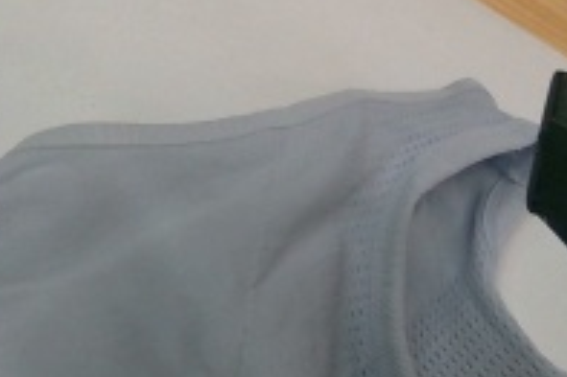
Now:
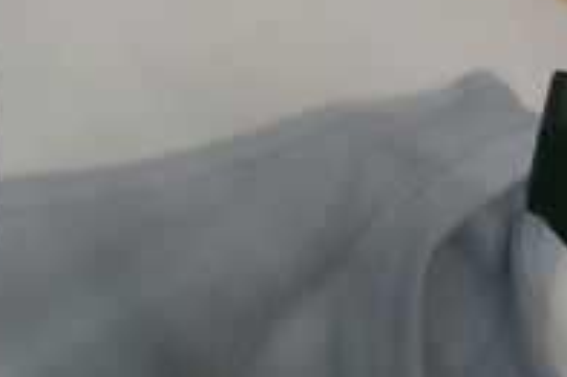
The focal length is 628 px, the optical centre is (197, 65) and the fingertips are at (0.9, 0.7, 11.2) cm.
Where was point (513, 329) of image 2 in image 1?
[472, 271]
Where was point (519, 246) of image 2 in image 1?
[483, 210]
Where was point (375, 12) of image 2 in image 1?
[366, 28]
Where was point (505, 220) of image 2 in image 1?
[469, 188]
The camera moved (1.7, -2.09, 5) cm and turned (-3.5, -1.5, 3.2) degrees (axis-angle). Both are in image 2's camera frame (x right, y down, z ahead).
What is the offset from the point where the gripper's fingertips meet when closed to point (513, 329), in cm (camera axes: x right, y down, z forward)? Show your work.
Same point in image 1: (472, 271)
Lens distortion: small
Without the rotation = (472, 271) rotated by (3.5, 1.5, -3.2) degrees = (497, 216)
Parallax in y = 216 − 329 = -113 px
Pixels from centre = 216 − 65 = 151 px
Depth = (focal length × move down − pixels from centre × move ahead) / parallax = (628 × (-2.09) − 151 × 5) / (-113) = (-1312.52 − 755) / (-113) = -2067.52 / (-113) = 18.3 cm
Right of the camera ≈ 9.4 cm
Down from the camera ≈ 7.7 cm
From the fingertips = (right, down, depth) − fingertips = (9.4, 7.7, 18.3) − (0.9, 0.7, 11.2) = (8.5, 7.0, 7.1) cm
If I closed now, would that point be between the fingertips? no
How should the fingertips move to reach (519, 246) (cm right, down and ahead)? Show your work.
Same point in image 1: (483, 210)
Lens distortion: small
Without the rotation = (483, 210) rotated by (3.5, 1.5, -3.2) degrees = (506, 155)
Parallax in y = 155 − 246 = -91 px
Pixels from centre = 155 − 65 = 90 px
Depth = (focal length × move down − pixels from centre × move ahead) / parallax = (628 × (-2.09) − 90 × 5) / (-91) = (-1312.52 − 450) / (-91) = -1762.52 / (-91) = 19.4 cm
Right of the camera = (x − centre x) × depth / focal length = (519 − 197) × 19.4 / 628 = 9.9 cm
Down from the camera = (y − centre y) × depth / focal length = (246 − 65) × 19.4 / 628 = 5.6 cm
From the fingertips = (right, down, depth) − fingertips = (9.9, 5.6, 19.4) − (0.9, 0.7, 11.2) = (9.0, 4.9, 8.2) cm
If I closed now, would that point be between the fingertips? no
